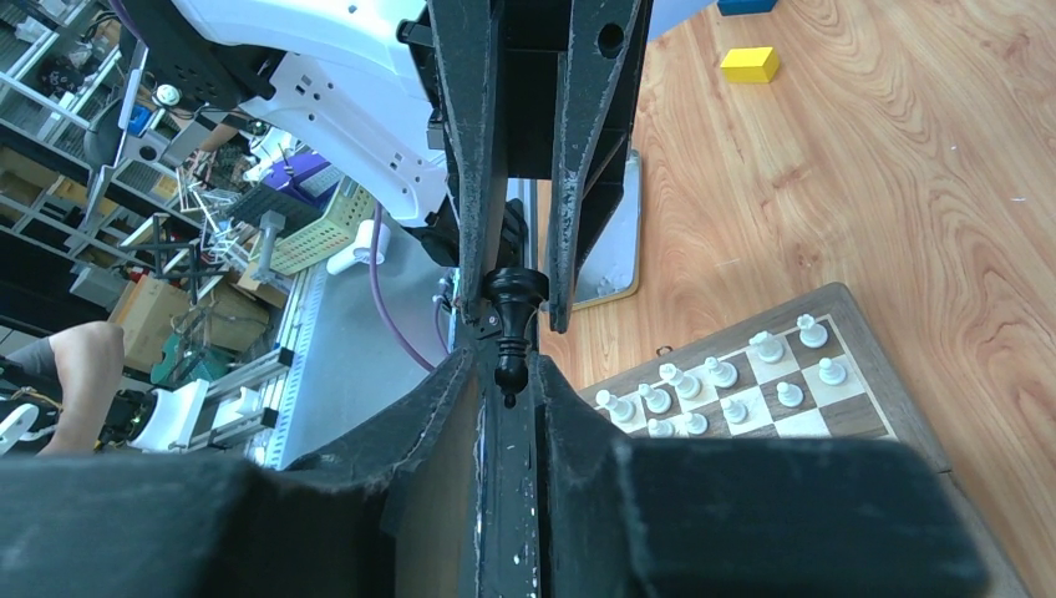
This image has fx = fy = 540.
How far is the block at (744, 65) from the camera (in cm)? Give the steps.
Physical size ≈ 5.6 cm
Endpoints: (721, 65), (778, 65)
Size in pixels = 778 − 721 = 57 px
Depth = focal length × physical size / size in pixels = 540 × 5.6 / 57 = 53.1 cm
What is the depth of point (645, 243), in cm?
55.8
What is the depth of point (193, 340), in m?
2.906
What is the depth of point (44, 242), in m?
3.603
